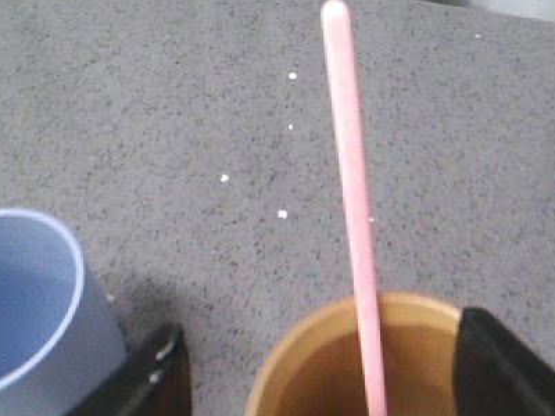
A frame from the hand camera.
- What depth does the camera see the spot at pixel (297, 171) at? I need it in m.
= 0.415
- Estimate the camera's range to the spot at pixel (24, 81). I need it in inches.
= 19.3
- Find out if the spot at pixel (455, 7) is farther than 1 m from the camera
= No
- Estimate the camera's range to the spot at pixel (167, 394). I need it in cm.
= 9.8
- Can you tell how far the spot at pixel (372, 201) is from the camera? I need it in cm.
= 39.5
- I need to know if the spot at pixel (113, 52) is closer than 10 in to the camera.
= No
